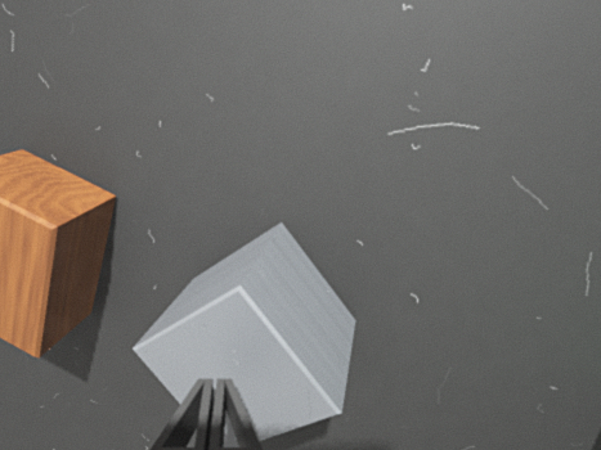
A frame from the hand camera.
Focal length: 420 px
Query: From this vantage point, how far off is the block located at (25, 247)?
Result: 12.6 centimeters
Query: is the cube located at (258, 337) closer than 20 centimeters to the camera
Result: yes
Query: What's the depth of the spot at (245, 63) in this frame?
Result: 12.4 centimeters
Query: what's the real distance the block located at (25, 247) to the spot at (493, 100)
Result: 14.5 centimeters
